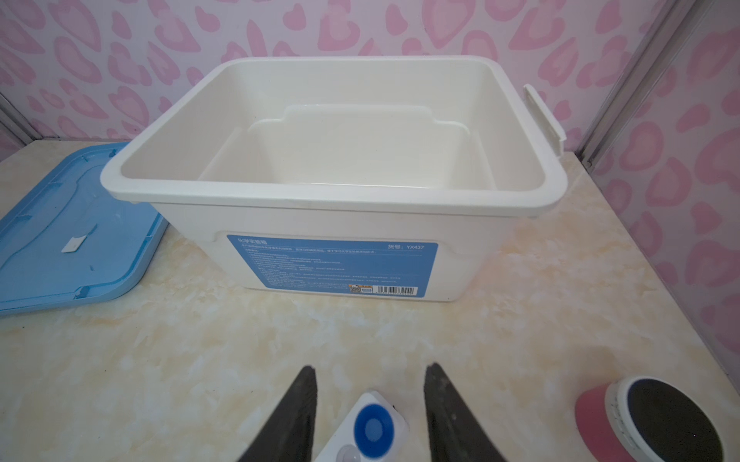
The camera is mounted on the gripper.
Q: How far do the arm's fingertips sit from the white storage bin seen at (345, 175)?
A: Close to 13.7 inches.
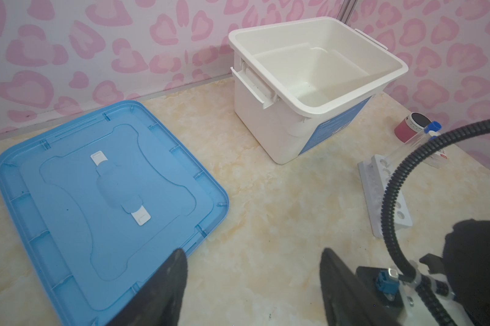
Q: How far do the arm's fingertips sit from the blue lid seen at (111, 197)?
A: Close to 13.1 inches.
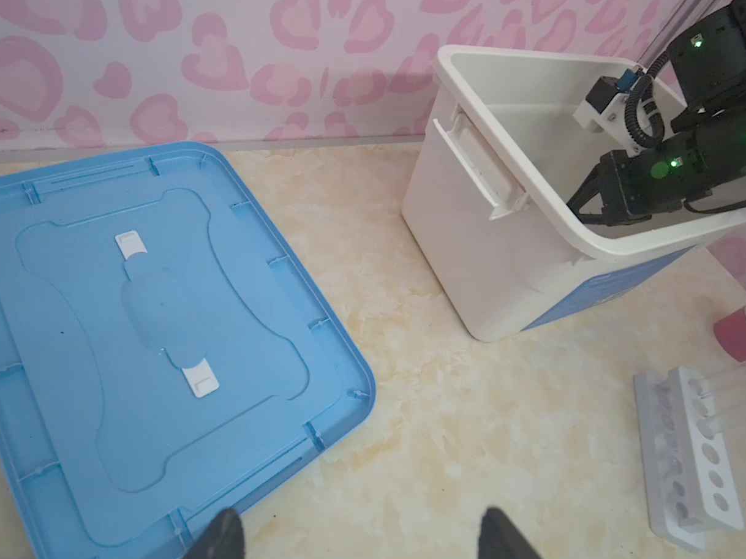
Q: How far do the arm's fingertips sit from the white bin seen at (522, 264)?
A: Close to 11.2 inches.
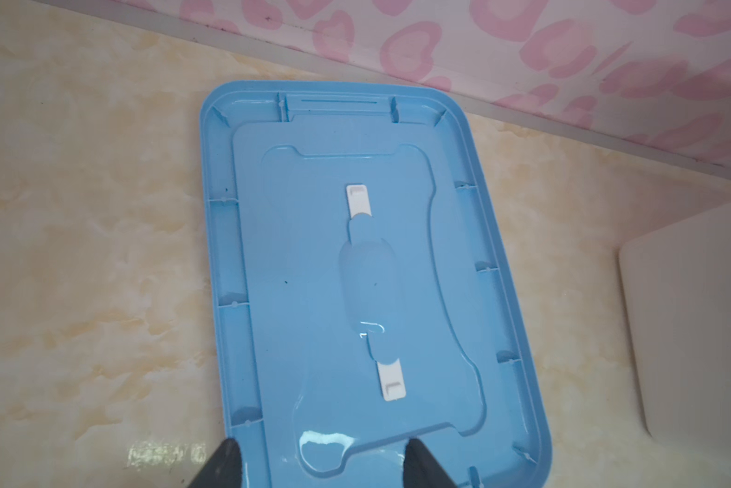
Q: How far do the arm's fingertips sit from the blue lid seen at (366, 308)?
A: Close to 6.3 inches.
